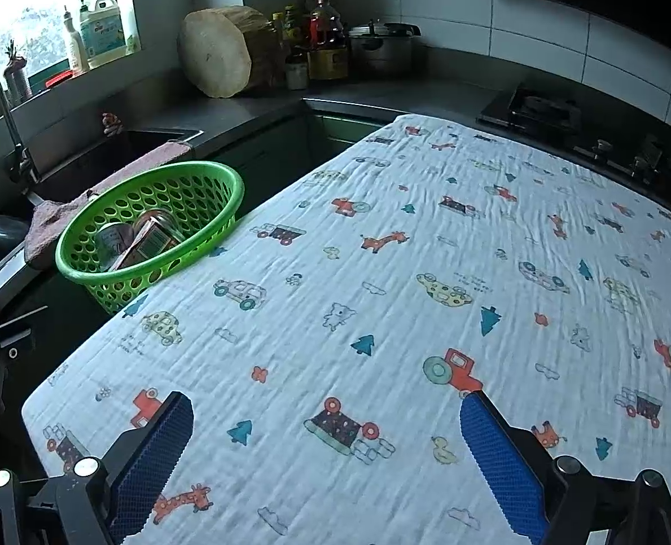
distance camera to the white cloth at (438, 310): 0.27 m.
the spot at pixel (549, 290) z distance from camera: 0.28 m.
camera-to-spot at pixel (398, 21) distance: 1.01 m.
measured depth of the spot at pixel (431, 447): 0.19 m.
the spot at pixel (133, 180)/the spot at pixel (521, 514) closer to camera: The spot at pixel (521, 514).
